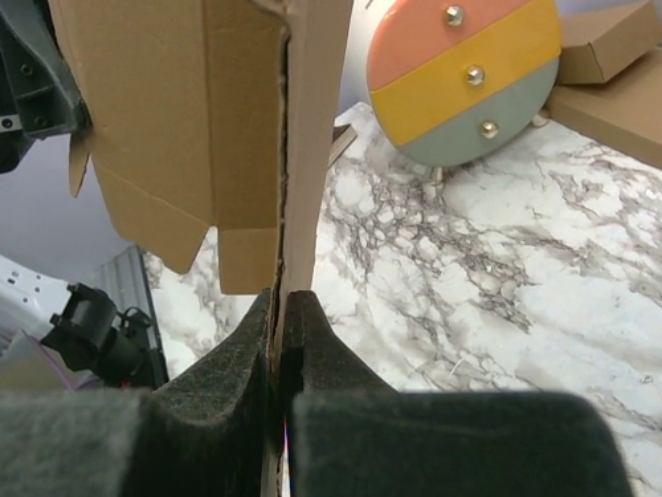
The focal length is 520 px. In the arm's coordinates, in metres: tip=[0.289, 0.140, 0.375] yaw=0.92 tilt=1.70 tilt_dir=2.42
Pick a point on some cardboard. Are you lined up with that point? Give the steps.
Cardboard: pixel (231, 109)
Going straight down, the gripper lands: below the picture
Offset right in the picture ≈ -0.022 m
Offset up in the picture ≈ 0.103 m
Picture right, in the arm's axes = (cos(yaw), sin(yaw)) = (cos(0.92), sin(0.92)) = (0.606, 0.796)
Picture up, in the arm's axes = (-sin(yaw), cos(yaw)) = (-0.796, 0.606)
Move = offset right × picture right + offset up × picture up = -0.022 × (0.606, 0.796) + 0.103 × (-0.796, 0.606) = (-0.095, 0.045) m
Target = tip + move = (0.289, 0.140) + (-0.095, 0.045) = (0.194, 0.185) m
Length of the move = √((-0.095)² + 0.045²) = 0.105 m
Lined up (within 0.02 m)? 0.105 ≥ 0.02, so no
